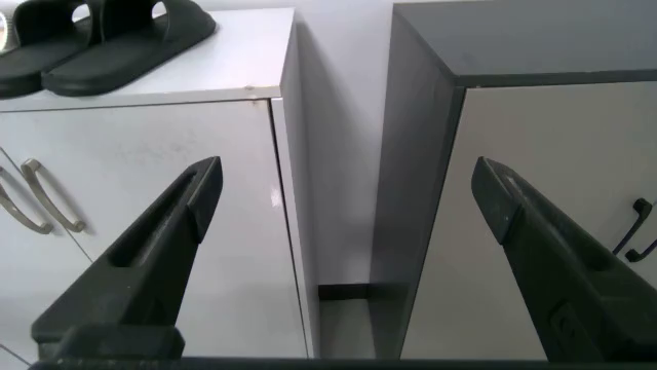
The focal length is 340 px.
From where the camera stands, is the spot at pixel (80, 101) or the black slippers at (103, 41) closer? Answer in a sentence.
Comparing how far the spot at pixel (80, 101) and the black slippers at (103, 41) are from the camera, the nearer is the spot at pixel (80, 101).
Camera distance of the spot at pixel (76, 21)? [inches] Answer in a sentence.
The distance from the camera to the spot at pixel (76, 21) is 15.7 in.
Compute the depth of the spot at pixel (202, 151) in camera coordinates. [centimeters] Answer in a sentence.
The spot at pixel (202, 151) is at a depth of 32.7 cm.
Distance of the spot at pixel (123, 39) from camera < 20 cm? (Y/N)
N
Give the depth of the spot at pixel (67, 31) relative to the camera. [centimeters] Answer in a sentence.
The spot at pixel (67, 31) has a depth from the camera of 37.5 cm.
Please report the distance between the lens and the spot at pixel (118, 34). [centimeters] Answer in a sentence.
In this image, the depth of the spot at pixel (118, 34) is roughly 35.8 cm.
